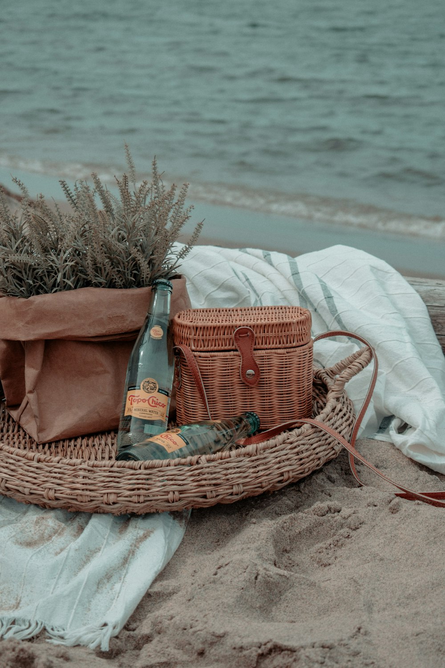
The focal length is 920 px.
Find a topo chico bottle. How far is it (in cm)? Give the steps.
Position in the image: (149, 372)
Endpoints: (137, 442), (165, 280)
Span in the image = √((165 - 137)² + (442 - 280)²) = 164 px
Physical span ≈ 22.2 cm
Distance from the camera = focal length × physical span / span in the image = 920 × 22.2 / 164 = 124.5 cm
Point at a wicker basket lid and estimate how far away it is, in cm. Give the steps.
Position in the image: (251, 316)
Endpoints: (173, 328), (311, 323)
Span in the image = √((311 - 173)² + (328 - 323)²) = 138 px
Physical span ≈ 18.8 cm
Distance from the camera = focal length × physical span / span in the image = 920 × 18.8 / 138 = 125.3 cm
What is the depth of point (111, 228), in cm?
127.0
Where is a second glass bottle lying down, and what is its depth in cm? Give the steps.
Position in the image: (193, 438)
Endpoints: (116, 457), (259, 423)
Span in the image = √((259 - 116)² + (457 - 423)²) = 147 px
Physical span ≈ 19.3 cm
Distance from the camera = focal length × physical span / span in the image = 920 × 19.3 / 147 = 120.8 cm
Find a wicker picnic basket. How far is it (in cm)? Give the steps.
Position in the image: (243, 363)
Endpoints: (177, 363), (311, 362)
Span in the image = √((311 - 177)² + (363 - 362)²) = 134 px
Physical span ≈ 18.6 cm
Distance from the camera = focal length × physical span / span in the image = 920 × 18.6 / 134 = 127.7 cm
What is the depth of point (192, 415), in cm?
129.3
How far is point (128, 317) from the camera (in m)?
1.260
